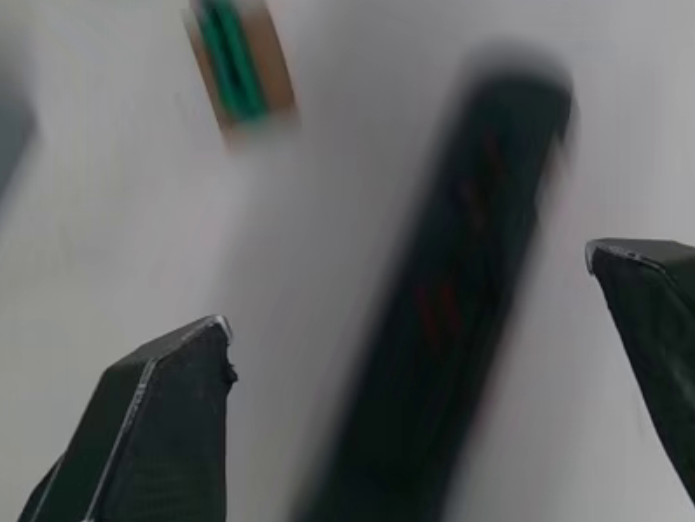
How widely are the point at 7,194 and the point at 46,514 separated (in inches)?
7.06

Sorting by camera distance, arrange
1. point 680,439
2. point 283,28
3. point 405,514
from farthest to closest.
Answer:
point 283,28 > point 405,514 > point 680,439

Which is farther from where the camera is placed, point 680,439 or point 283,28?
point 283,28

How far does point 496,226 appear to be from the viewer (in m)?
0.162

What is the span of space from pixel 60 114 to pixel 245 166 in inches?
2.56

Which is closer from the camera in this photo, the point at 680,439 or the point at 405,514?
the point at 680,439

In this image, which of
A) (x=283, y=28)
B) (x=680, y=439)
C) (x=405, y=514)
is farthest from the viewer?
(x=283, y=28)

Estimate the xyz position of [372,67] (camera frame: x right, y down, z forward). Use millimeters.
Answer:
(8, -58, 205)

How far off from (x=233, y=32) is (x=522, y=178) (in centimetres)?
10.2

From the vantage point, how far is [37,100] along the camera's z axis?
8.68 inches

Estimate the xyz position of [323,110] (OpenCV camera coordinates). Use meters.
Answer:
(-0.007, -0.045, 0.205)

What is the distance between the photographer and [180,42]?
21.5 centimetres

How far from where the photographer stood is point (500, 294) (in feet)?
0.529

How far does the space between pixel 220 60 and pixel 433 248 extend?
0.307 feet

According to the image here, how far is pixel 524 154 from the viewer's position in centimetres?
16.3

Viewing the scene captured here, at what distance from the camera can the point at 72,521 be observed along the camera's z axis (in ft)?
0.203

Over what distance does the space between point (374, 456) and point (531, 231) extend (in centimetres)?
6.5

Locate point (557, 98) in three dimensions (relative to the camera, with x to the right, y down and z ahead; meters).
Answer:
(0.052, -0.040, 0.169)

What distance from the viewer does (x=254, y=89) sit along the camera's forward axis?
0.208 metres

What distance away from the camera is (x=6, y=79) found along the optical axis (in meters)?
0.223

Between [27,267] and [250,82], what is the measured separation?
0.295 feet

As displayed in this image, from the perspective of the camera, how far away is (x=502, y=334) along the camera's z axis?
163 millimetres
